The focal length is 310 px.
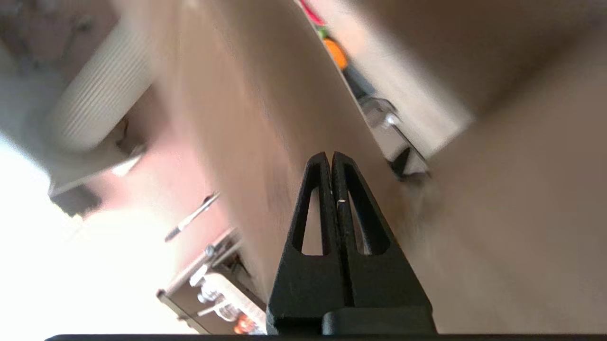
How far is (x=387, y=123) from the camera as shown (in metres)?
0.94
